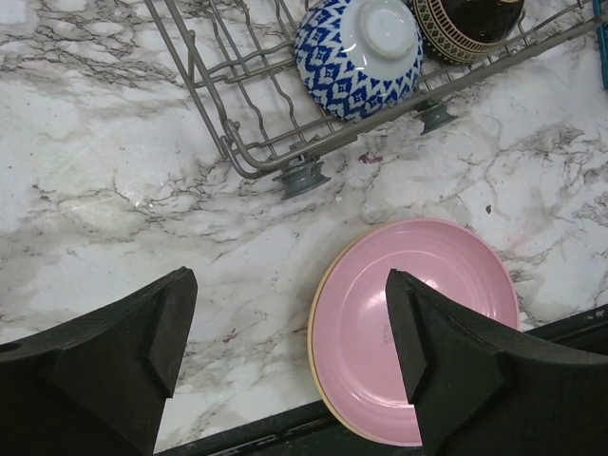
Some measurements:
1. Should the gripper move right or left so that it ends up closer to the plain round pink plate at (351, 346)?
right
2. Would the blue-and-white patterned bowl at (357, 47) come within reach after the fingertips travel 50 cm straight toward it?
Yes
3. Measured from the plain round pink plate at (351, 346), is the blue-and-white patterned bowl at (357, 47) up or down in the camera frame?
up
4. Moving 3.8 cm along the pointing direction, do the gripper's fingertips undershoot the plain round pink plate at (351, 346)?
Yes
